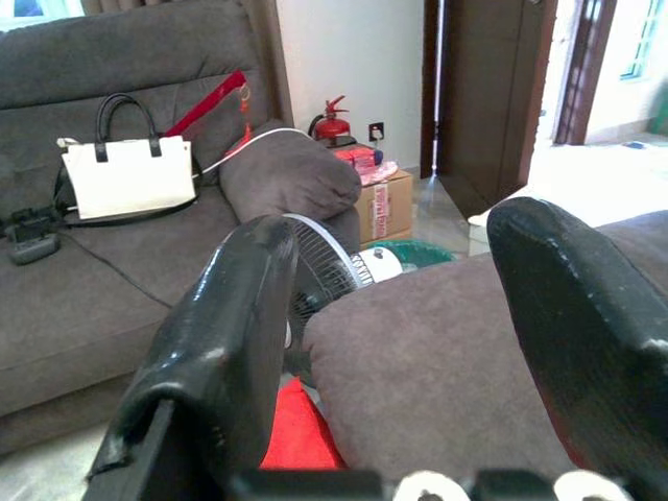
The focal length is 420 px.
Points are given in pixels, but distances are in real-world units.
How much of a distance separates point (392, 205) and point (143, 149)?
673mm

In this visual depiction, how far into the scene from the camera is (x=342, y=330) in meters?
0.467

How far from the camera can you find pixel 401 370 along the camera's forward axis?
0.417m

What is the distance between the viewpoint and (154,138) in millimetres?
1067

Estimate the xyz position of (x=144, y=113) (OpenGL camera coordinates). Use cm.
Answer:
(-51.2, 35.8, -114.2)

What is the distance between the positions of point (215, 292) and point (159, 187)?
1.089 meters

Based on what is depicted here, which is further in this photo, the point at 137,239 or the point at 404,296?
the point at 137,239

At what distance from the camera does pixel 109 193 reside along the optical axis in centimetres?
102.6

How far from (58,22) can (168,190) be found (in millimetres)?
565

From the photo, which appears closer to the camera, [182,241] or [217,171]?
[182,241]

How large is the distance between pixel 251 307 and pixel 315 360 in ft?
1.420

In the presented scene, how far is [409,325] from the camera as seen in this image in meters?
0.452

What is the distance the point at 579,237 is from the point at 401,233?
1.184m

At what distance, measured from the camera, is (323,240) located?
2.218 ft

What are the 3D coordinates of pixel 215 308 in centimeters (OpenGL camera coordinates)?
(-1.7, -0.9, -6.1)

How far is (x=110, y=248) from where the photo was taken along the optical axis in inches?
35.45

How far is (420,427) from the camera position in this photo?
0.388 metres

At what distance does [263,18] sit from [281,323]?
157.1 cm

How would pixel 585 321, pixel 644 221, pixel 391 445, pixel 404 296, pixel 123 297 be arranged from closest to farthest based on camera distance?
1. pixel 585 321
2. pixel 391 445
3. pixel 404 296
4. pixel 644 221
5. pixel 123 297

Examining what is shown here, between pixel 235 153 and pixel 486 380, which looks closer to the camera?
pixel 486 380

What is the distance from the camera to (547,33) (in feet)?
3.417

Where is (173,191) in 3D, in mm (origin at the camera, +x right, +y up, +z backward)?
(-404, 135, -1069)

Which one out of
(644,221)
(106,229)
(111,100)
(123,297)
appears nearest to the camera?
(644,221)
